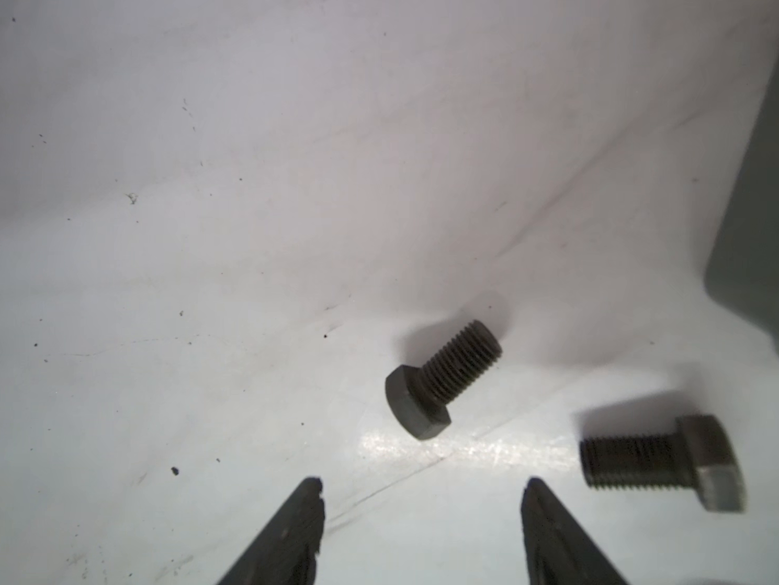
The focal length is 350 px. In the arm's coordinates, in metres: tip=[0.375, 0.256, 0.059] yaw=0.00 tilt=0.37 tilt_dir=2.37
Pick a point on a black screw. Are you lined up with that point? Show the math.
Black screw: pixel (423, 389)
Going straight down, the gripper lands at: (455, 415)
Offset right in the image ≈ -0.009 m
Offset up in the image ≈ 0.017 m
Image right, in the arm's axes = (cos(yaw), sin(yaw)) = (cos(0.00), sin(0.00)) = (1.000, 0.000)
Image up, in the arm's axes = (-sin(yaw), cos(yaw)) = (0.000, 1.000)
Move = offset right * image right + offset up * image up = -0.009 * (1.000, 0.000) + 0.017 * (0.000, 1.000) = (-0.009, 0.017) m
New position = tip + move = (0.375, 0.256) + (-0.009, 0.017) = (0.366, 0.273) m
Length of the move = sqrt((-0.009)^2 + 0.017^2) = 0.019 m
Lined up (within 0.02 m)? 0.019 < 0.02, so yes
